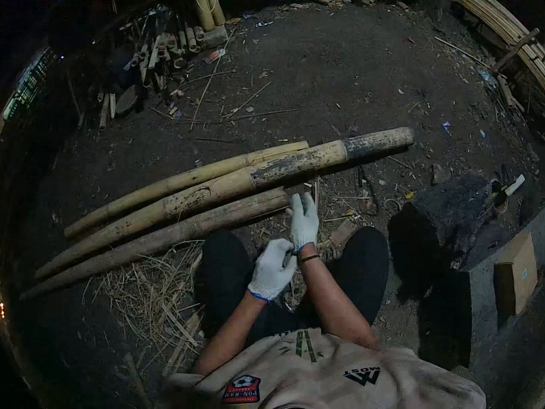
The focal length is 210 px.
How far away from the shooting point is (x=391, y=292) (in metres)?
0.738

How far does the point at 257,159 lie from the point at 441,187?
2.502ft

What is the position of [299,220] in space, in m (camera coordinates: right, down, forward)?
(0.064, 0.038, 0.497)

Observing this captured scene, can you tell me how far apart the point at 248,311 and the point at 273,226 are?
1.493 feet

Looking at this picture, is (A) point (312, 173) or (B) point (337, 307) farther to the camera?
(A) point (312, 173)

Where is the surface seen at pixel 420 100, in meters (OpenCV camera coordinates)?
(0.810, -0.604, 0.853)

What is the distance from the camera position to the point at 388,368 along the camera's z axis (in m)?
0.191

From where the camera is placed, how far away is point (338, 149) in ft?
2.511

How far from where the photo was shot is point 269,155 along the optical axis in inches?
32.53

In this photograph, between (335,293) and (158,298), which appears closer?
(335,293)

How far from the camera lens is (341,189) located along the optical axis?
33.45 inches

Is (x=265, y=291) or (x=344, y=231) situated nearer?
(x=265, y=291)

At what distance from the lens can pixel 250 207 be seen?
0.789 meters

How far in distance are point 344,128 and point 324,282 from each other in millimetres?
736

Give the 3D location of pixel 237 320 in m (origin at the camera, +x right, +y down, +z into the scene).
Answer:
(-0.086, 0.263, 0.422)

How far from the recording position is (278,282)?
0.443 metres

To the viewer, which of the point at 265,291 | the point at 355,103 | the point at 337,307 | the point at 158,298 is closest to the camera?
the point at 337,307

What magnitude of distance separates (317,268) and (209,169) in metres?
0.609

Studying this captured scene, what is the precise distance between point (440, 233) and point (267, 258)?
58.3 centimetres

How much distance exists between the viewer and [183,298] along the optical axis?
782 mm

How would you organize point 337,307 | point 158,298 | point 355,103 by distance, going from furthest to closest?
point 355,103, point 158,298, point 337,307

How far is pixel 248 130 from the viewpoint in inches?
37.40

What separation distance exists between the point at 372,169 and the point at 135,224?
3.548ft
